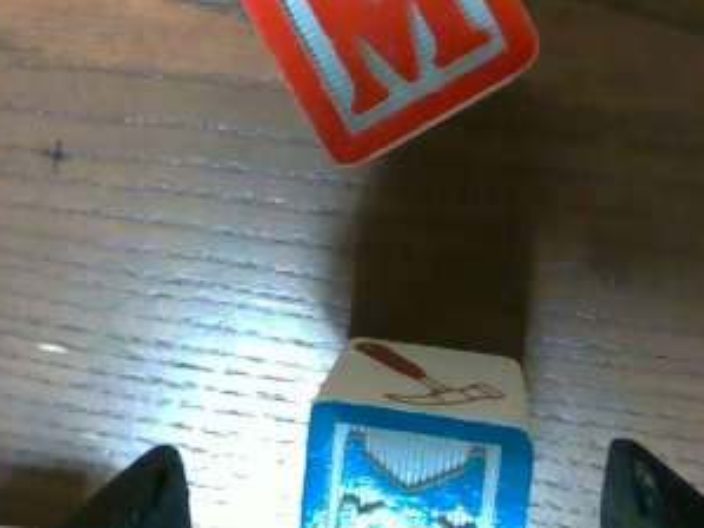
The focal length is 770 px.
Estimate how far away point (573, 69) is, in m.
0.122
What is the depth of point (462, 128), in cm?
12.5
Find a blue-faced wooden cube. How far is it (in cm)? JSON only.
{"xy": [417, 453], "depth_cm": 10.1}
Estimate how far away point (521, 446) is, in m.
0.100
